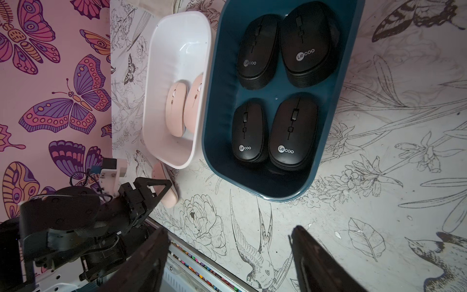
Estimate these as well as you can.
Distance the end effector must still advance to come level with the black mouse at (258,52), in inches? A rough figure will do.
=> 8 inches.
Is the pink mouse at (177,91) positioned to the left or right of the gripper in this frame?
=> Left.
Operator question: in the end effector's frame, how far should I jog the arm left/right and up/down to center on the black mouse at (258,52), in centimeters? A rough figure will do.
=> Right by 4 centimeters; up by 9 centimeters.
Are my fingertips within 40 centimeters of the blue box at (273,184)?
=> Yes.
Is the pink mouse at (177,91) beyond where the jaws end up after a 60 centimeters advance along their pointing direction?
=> No.
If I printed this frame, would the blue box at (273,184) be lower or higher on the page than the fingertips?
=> Higher.
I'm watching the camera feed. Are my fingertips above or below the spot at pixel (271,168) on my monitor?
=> Below.
